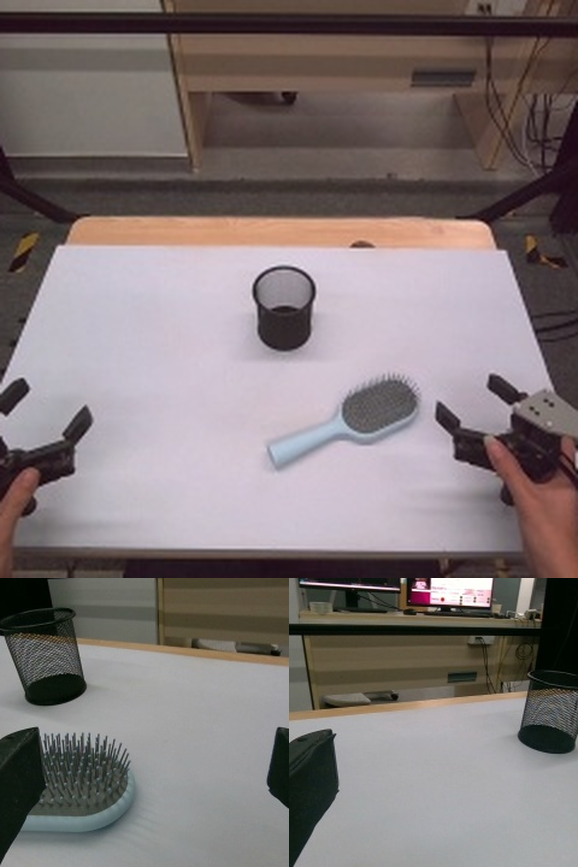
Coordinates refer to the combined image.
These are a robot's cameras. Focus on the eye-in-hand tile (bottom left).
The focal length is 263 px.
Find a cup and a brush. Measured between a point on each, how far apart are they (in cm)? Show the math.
Cup: at (41, 656), depth ≈ 29.3 cm
Brush: at (83, 783), depth ≈ 18.1 cm
Difference in the image plane ≈ 13.4 cm
Depth difference = 29.3 - 18.1 = 11.2 cm
Straight-line distance = √(difference in the image plane² + depth difference²) = √(13.4² + 11.2²) = 17.5 cm
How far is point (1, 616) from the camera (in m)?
1.48
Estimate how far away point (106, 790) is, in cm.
17.9
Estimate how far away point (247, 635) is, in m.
1.32
